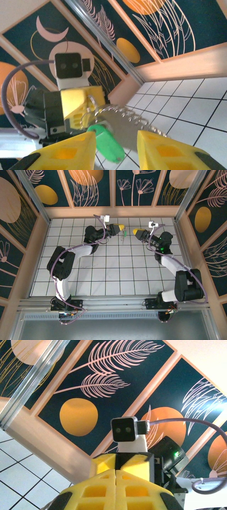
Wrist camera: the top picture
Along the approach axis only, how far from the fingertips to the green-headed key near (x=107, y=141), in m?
0.035
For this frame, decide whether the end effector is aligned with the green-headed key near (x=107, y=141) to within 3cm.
no
